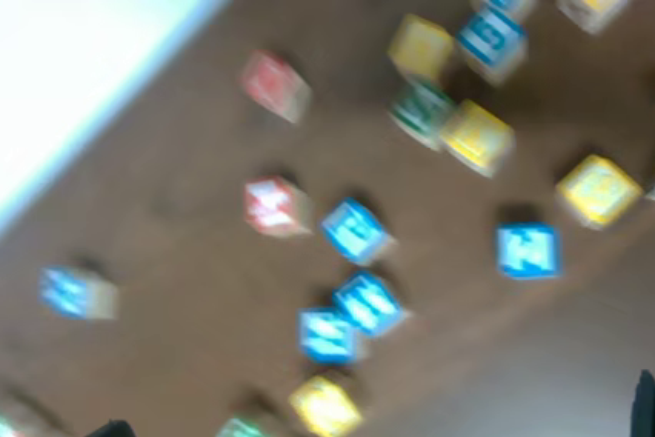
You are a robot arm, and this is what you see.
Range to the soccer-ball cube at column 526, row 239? 30 centimetres
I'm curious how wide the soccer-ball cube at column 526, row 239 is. 4 centimetres
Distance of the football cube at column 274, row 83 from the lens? 36 centimetres
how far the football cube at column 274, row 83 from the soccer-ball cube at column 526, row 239 21 centimetres
